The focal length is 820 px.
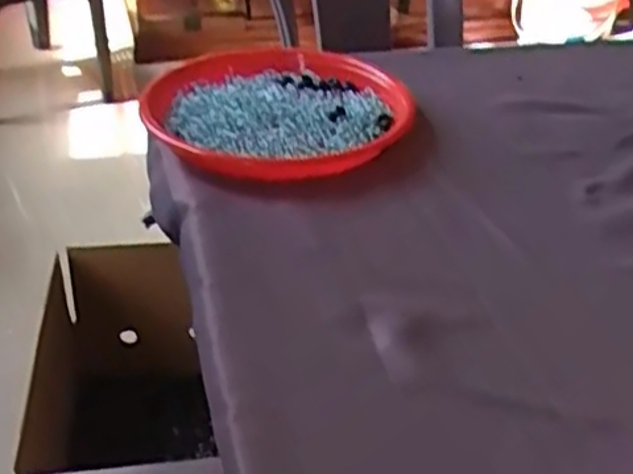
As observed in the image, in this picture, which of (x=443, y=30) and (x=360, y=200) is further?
(x=443, y=30)

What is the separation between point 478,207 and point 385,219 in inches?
3.19

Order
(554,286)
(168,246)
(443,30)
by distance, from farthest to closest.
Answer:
(443,30), (168,246), (554,286)

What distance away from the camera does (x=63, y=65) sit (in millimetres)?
2345

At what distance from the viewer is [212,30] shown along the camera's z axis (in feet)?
7.227

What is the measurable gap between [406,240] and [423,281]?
5.3 centimetres

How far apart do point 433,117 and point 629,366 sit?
31.1cm

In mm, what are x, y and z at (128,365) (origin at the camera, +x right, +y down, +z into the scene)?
(-257, 176, 1122)

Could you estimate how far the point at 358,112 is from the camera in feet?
2.590

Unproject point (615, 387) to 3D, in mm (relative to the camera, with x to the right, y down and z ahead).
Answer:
(186, 94, 515)

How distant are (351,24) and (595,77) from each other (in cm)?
73.8

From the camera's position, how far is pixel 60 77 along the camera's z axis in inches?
92.53

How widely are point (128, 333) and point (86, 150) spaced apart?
1.244 metres

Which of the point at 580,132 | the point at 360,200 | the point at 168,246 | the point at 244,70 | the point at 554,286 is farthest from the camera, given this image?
the point at 168,246

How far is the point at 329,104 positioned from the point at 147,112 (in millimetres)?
203

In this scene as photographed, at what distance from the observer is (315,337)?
0.533 metres

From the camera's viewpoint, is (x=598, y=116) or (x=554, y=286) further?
(x=598, y=116)

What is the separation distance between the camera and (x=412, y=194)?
27.05 inches

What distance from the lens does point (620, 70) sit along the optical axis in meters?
0.903

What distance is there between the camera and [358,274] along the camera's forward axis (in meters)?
0.595

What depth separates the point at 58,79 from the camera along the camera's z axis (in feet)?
7.681

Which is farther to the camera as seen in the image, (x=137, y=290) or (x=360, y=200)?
(x=137, y=290)

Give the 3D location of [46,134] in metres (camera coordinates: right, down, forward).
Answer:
(-0.704, -0.267, 2.139)
